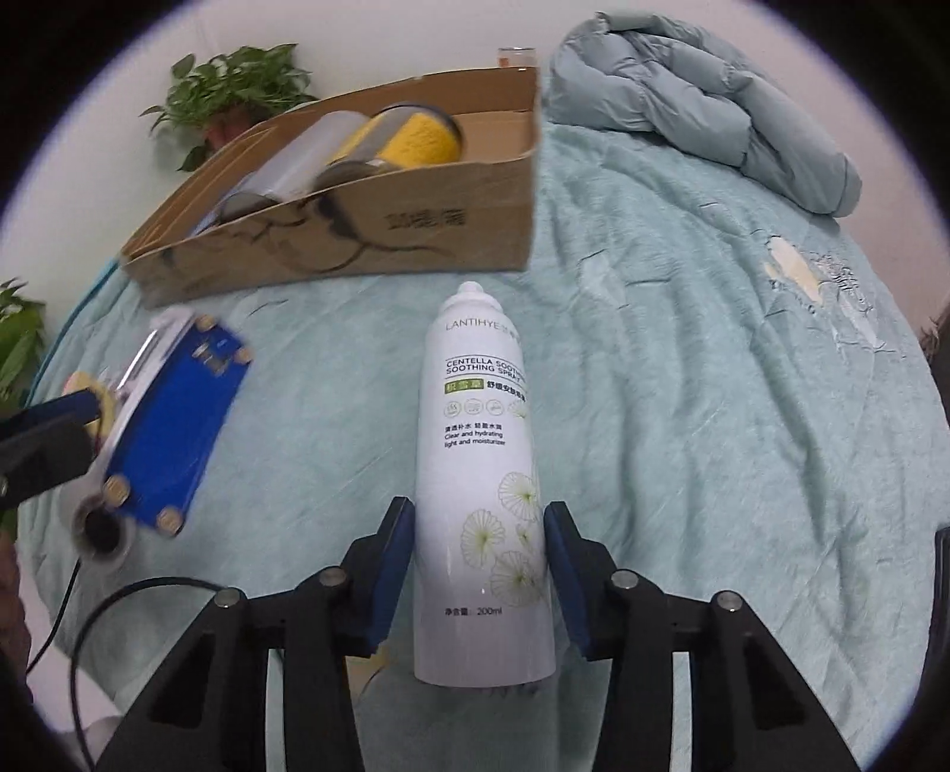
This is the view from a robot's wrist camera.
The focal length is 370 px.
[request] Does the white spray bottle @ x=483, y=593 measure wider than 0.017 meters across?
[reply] yes
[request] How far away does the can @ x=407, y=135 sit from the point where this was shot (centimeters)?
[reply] 17.7 centimeters
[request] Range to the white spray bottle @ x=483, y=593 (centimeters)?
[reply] 9.2 centimeters
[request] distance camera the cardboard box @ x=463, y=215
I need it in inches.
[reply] 7.3 inches
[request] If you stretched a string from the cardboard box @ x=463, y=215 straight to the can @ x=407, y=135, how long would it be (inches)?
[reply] 2.8 inches
